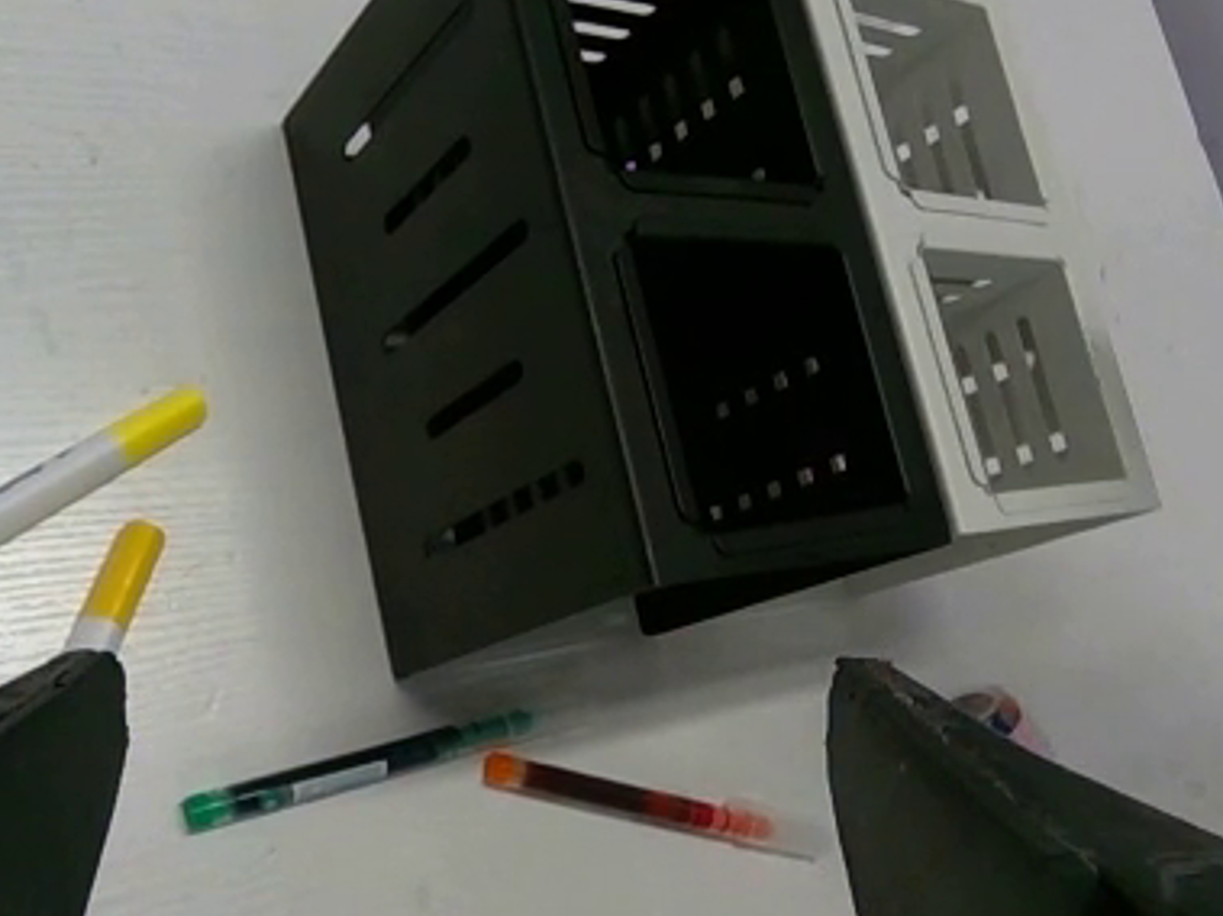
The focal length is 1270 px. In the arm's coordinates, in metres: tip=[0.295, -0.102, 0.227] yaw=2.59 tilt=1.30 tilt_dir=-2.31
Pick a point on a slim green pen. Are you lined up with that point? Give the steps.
Slim green pen: pixel (369, 766)
Going straight down, the gripper lands at: (32, 858)
Gap right in the picture ~ 0.088 m
Gap up in the picture ~ 0.031 m
Picture right, in the arm's axes = (cos(yaw), sin(yaw)) = (cos(2.59), sin(2.59)) = (-0.852, 0.524)
Picture up, in the arm's axes = (-sin(yaw), cos(yaw)) = (-0.524, -0.852)
Move = gap right * picture right + gap up * picture up = 0.088 * (-0.852, 0.524) + 0.031 * (-0.524, -0.852) = (-0.091, 0.020) m
Goal = tip + move = (0.295, -0.102) + (-0.091, 0.020) = (0.204, -0.082) m
Distance to move = sqrt((-0.091)**2 + 0.020**2) = 0.093 m
Lined up (within 0.02 m)? 0.093 >= 0.02, so no
